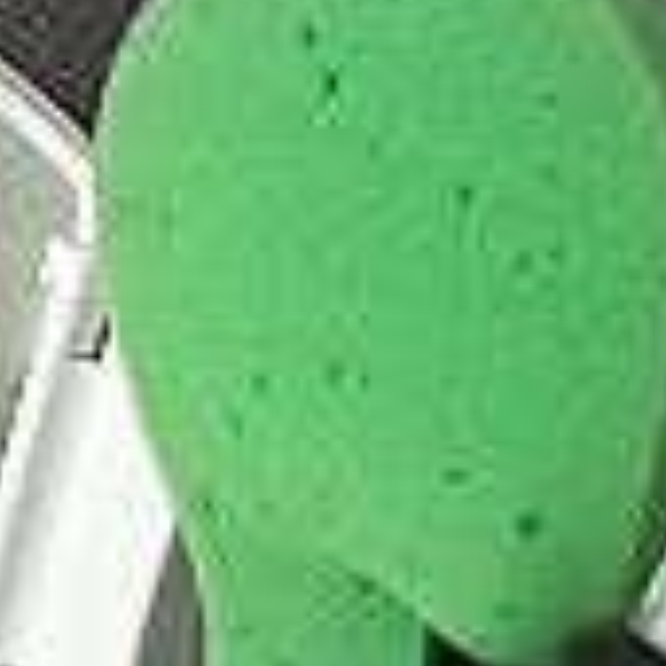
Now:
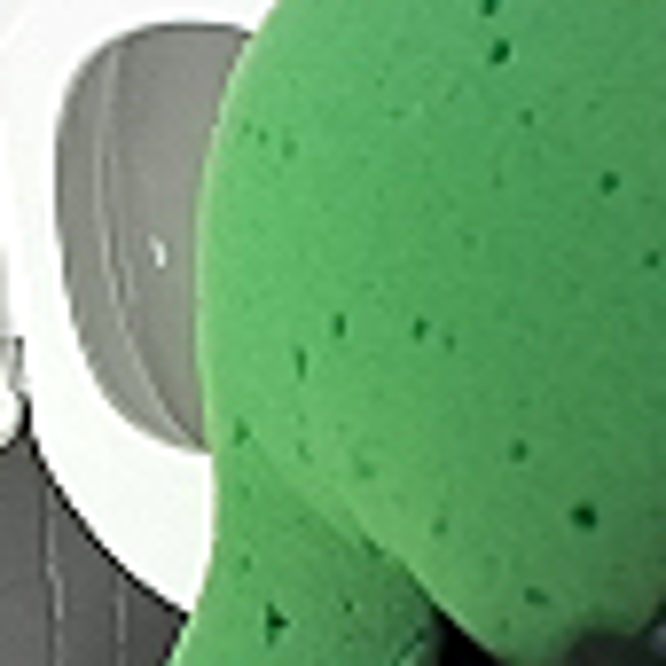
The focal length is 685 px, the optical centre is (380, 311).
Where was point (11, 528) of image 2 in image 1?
out of view
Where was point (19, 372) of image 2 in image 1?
out of view
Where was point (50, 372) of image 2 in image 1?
out of view
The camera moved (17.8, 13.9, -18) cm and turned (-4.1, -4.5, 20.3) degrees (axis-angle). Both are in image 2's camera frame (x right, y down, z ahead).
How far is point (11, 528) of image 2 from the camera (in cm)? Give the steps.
In image 1: out of view, so can't triangulate
Depth ≈ 80.2 cm
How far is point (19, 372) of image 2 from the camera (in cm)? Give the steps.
In image 1: out of view, so can't triangulate
Depth ≈ 47.6 cm
